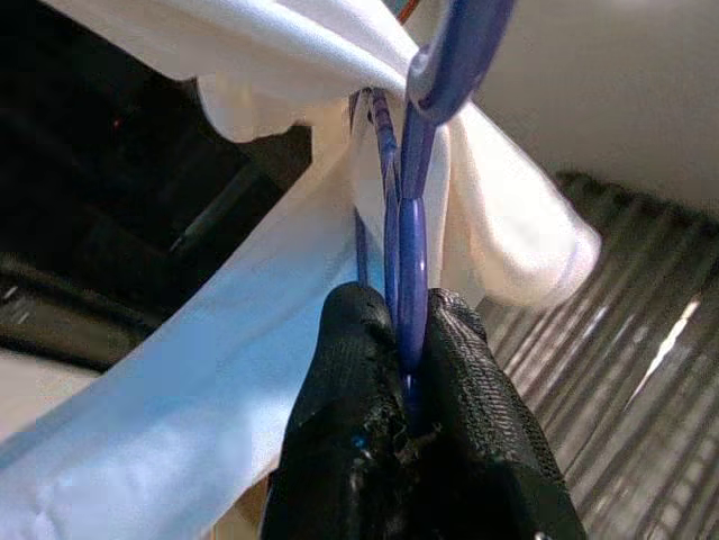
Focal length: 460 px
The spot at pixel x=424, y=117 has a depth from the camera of 0.064 meters.
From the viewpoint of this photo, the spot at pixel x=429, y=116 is 0.063 meters away.
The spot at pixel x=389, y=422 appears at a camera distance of 0.061 meters.
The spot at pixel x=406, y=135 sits 0.072 meters from the camera.
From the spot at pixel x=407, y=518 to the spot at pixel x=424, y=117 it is 0.055 meters.
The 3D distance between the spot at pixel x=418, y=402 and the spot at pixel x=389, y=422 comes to 0.013 meters.
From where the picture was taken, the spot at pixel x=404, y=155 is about 0.075 meters away.
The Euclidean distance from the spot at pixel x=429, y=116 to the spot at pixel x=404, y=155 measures 0.012 meters.
